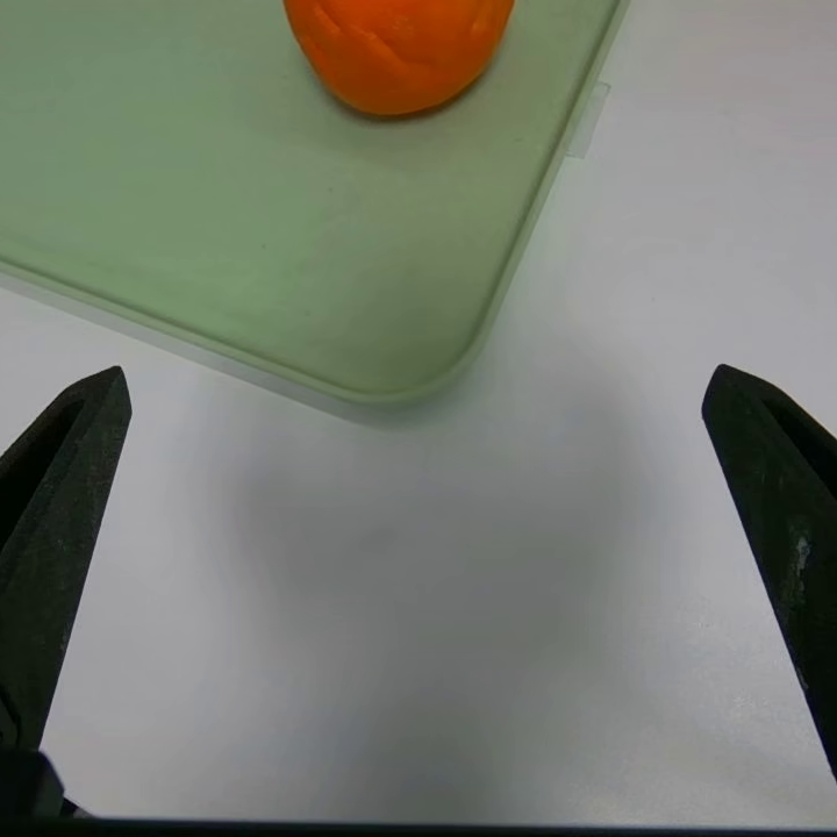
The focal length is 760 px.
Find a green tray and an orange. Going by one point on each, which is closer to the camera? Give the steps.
Green tray: at (107, 143), depth ≈ 29.4 cm
Orange: at (396, 50), depth ≈ 22.1 cm
Depths: 22.1 < 29.4
Answer: orange
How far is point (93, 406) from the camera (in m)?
0.107
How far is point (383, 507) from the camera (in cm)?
23.3
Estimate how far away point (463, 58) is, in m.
0.232
